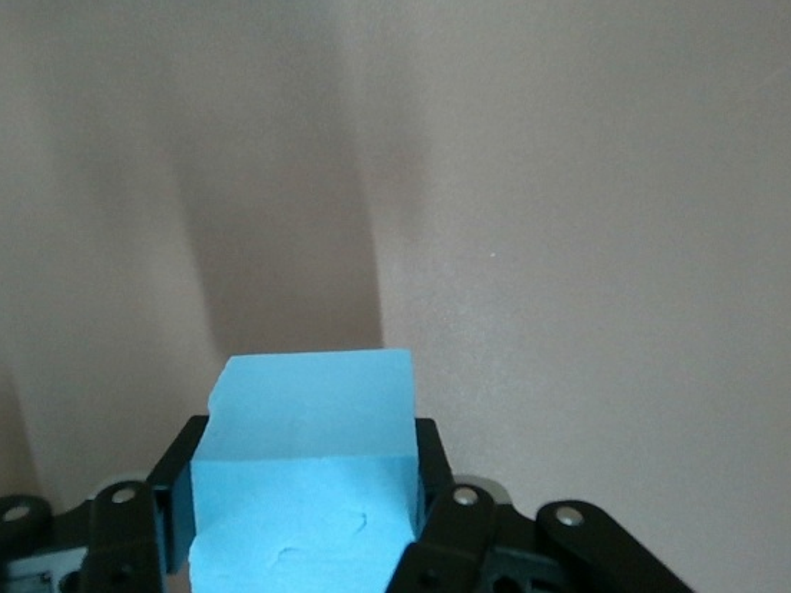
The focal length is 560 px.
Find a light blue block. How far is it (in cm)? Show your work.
Location: (304, 464)
Endpoints: (192, 471), (417, 471)
Apparent size = 417 − 192 = 225 px
Real size ≈ 5.3 cm
Depth = focal length × real size / apparent size = 560 × 5.3 / 225 = 13.2 cm
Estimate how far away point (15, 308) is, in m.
0.237
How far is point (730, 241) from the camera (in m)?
0.222
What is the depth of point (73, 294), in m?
0.234
